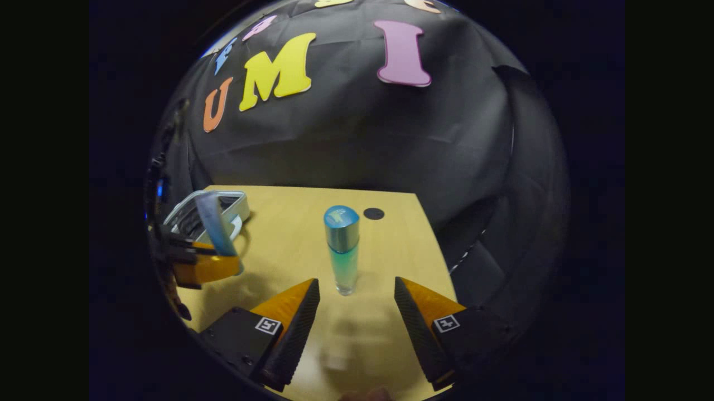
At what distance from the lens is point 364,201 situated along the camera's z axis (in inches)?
22.50

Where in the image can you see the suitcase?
(234,201)

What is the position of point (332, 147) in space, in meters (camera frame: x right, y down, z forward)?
(-0.075, -0.270, 0.583)

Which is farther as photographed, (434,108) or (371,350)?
(434,108)

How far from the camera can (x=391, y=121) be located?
501 millimetres

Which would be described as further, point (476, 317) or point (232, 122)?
point (232, 122)

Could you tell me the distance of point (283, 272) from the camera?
32.5 centimetres

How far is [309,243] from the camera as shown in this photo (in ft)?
1.319

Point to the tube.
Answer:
[215,223]

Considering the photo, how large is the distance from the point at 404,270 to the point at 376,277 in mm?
57

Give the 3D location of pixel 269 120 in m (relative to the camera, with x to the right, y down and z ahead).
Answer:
(-0.310, -0.405, 0.534)

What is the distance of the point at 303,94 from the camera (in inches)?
18.30

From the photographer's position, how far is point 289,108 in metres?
0.500

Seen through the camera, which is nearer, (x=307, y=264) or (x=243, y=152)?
(x=307, y=264)

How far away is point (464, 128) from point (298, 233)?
637 mm

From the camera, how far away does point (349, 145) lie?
1.870 feet

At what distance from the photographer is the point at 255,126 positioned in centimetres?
54.9

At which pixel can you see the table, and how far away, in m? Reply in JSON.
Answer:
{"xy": [279, 223], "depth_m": 0.470}

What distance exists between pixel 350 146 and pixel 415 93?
30.3 cm

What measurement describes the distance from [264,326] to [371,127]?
0.607 metres
